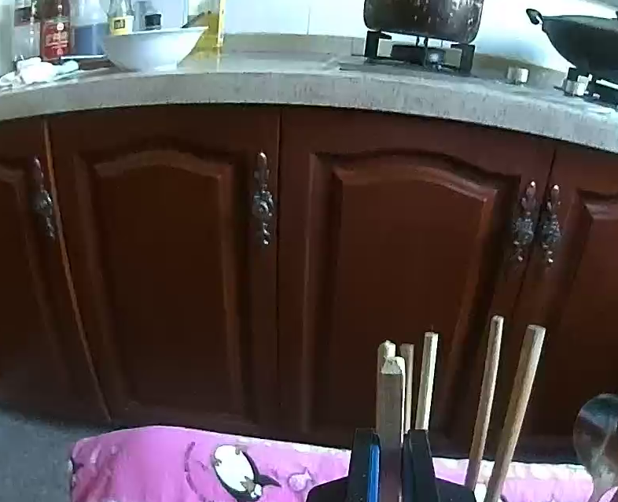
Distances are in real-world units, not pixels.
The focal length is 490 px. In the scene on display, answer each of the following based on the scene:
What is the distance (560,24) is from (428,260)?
1.824 ft

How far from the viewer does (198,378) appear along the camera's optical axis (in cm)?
90.8

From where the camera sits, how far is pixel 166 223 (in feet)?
2.523

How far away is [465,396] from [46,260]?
835 millimetres

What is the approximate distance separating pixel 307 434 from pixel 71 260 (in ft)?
1.906

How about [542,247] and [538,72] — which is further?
[538,72]

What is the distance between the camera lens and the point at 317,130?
677 mm

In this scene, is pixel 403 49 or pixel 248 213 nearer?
pixel 248 213

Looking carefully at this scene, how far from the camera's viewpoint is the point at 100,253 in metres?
0.809

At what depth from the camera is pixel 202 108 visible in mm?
680

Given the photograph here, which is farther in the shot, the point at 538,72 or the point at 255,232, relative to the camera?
the point at 538,72

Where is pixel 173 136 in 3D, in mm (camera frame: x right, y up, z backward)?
(-207, 176, -704)

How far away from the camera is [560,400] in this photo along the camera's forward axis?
83.0 centimetres

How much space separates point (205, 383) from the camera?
91.0cm

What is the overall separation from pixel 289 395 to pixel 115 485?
587 mm

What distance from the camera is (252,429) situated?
0.953 m

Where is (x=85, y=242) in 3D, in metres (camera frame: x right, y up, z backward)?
(-0.398, 0.027, -0.800)

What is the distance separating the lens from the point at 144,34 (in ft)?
2.214

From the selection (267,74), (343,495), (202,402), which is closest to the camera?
(343,495)

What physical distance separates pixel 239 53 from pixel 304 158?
412 millimetres

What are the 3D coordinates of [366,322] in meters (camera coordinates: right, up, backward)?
(0.096, -0.121, -0.809)

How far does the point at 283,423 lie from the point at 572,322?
595 millimetres

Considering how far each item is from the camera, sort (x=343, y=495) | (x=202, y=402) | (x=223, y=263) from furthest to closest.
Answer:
(x=202, y=402), (x=223, y=263), (x=343, y=495)
